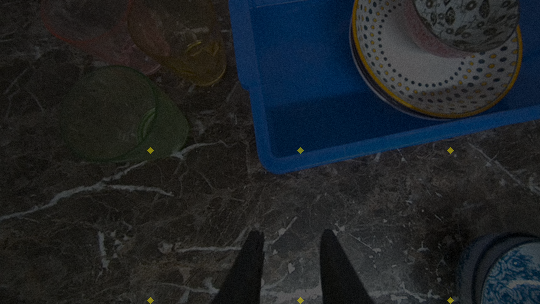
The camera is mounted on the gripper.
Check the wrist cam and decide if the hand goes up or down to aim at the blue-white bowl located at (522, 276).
Down.
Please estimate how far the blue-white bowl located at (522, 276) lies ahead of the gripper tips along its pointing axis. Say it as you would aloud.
Seven centimetres.
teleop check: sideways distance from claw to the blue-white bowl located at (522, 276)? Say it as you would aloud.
Right twenty-six centimetres.
